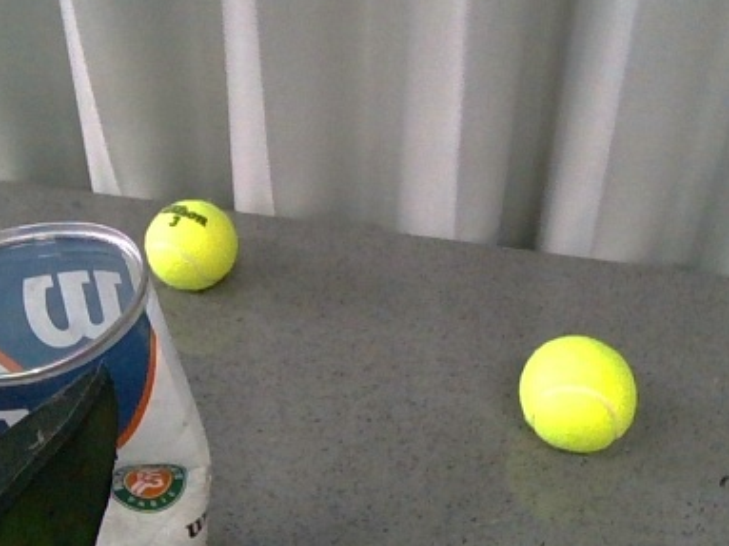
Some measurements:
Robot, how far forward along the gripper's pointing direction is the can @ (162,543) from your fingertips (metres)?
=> 0.093 m
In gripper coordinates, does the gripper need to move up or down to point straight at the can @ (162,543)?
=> down
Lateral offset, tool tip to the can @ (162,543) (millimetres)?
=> left 75 mm
